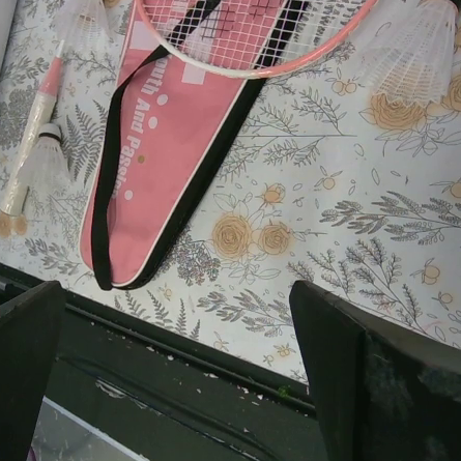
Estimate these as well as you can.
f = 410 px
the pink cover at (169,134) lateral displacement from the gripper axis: 7 mm left
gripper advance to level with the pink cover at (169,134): 250 mm
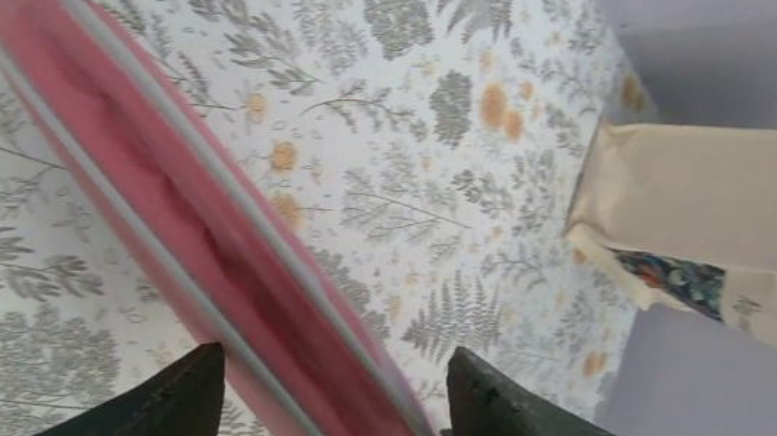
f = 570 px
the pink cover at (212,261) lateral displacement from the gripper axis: 30 mm left
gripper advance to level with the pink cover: 15 mm
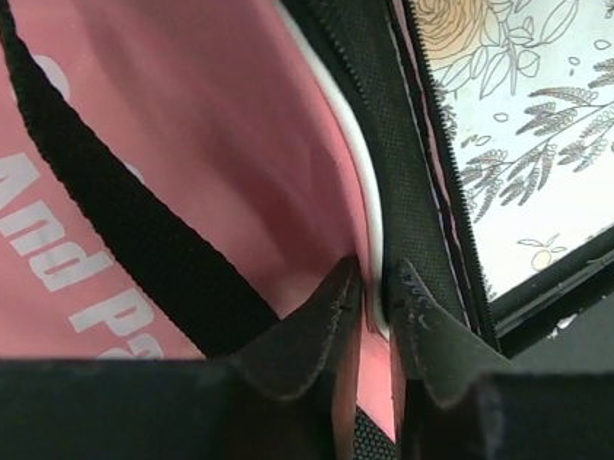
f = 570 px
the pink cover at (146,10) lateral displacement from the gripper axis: 51 mm left
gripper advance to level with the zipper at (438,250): 20 mm
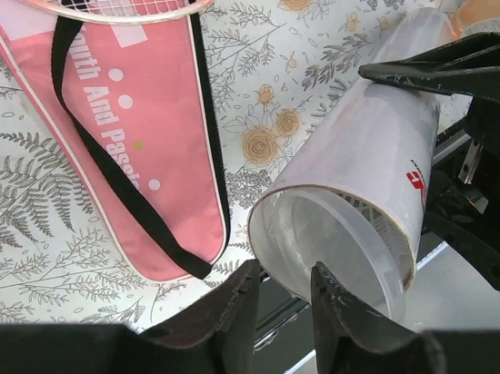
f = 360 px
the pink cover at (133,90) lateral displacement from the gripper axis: 139 mm left
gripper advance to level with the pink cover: 211 mm
